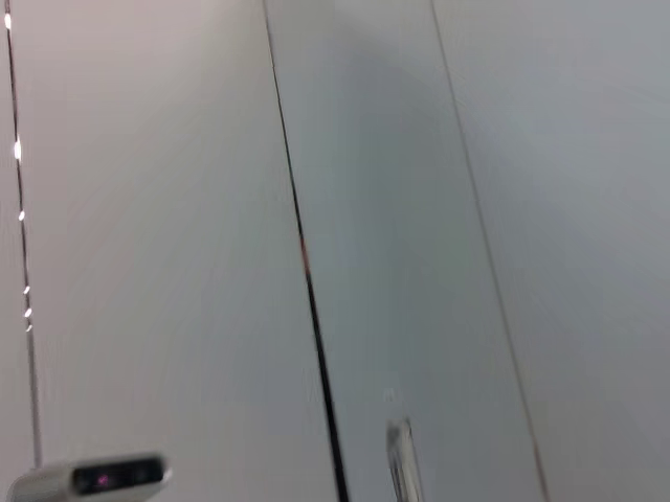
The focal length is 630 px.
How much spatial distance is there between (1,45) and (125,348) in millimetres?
458

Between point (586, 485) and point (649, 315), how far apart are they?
17.2cm

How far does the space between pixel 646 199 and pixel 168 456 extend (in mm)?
655

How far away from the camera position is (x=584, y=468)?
58.5 cm

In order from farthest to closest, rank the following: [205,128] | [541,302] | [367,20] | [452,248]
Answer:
[205,128]
[367,20]
[452,248]
[541,302]

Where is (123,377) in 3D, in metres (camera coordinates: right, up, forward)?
(-0.289, -0.164, 0.842)

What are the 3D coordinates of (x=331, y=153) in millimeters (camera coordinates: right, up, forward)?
(-16, 150, 949)

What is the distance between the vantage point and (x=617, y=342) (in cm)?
55.7

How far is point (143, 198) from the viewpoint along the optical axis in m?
0.930

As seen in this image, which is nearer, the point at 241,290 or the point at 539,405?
the point at 539,405

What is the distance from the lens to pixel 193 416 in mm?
877

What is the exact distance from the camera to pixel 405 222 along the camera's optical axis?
80.5cm

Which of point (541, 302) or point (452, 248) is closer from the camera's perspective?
point (541, 302)

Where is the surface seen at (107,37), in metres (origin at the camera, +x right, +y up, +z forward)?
(-0.354, 0.326, 0.965)

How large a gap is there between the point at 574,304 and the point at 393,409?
33.3 centimetres

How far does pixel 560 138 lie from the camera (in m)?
0.598

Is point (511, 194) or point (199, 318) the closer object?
point (511, 194)

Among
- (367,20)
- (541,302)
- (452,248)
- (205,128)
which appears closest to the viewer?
(541,302)

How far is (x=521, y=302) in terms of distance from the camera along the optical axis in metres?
0.647

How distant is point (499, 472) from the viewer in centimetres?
67.7

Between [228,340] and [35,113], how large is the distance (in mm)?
415

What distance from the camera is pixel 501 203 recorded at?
0.665m

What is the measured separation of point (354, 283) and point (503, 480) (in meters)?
0.346
